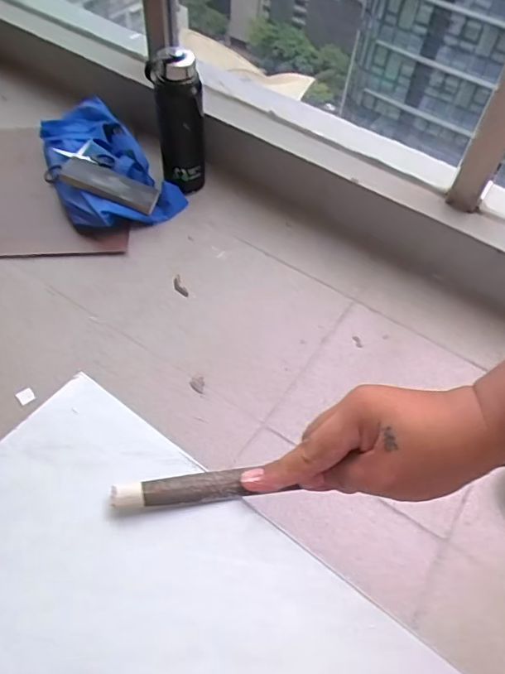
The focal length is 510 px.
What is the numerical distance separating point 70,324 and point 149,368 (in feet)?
0.543

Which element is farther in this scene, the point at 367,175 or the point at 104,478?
the point at 367,175

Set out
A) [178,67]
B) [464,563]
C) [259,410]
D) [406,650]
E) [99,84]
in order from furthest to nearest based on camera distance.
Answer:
[99,84] > [178,67] > [259,410] > [464,563] > [406,650]

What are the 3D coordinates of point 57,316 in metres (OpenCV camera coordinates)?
(-0.334, -0.035, 0.879)

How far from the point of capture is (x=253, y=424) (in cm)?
79.3

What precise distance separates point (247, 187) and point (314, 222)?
0.525 ft

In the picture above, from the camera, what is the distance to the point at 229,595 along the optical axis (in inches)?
12.06

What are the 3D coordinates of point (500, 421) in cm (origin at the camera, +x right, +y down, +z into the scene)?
(14.2, 4.8, 29.3)

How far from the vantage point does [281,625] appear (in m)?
0.298

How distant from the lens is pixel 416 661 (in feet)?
0.955

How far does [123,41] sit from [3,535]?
1.204 meters

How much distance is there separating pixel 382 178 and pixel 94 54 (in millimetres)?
694

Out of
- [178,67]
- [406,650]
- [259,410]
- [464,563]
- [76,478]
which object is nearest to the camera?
[406,650]

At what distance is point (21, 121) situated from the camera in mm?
1258

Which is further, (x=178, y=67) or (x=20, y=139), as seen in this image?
(x=20, y=139)

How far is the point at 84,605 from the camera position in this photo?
0.296 m

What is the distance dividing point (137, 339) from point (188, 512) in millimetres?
573

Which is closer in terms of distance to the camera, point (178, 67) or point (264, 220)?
point (178, 67)

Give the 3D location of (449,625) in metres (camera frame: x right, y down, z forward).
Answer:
(0.248, 0.363, 0.646)

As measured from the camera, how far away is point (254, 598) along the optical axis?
0.306 metres

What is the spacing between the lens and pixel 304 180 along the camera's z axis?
3.325 feet

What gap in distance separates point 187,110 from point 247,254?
0.294 meters

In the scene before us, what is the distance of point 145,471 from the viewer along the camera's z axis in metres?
0.343
